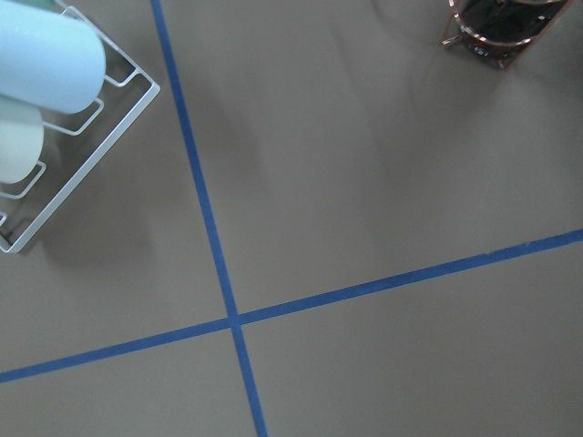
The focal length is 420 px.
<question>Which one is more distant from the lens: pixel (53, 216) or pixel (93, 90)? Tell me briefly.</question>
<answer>That would be pixel (53, 216).</answer>
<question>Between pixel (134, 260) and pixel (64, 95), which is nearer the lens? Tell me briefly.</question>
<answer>Pixel (64, 95), by the look of it.</answer>
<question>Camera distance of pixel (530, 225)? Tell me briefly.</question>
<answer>Roughly 14.2 inches.</answer>
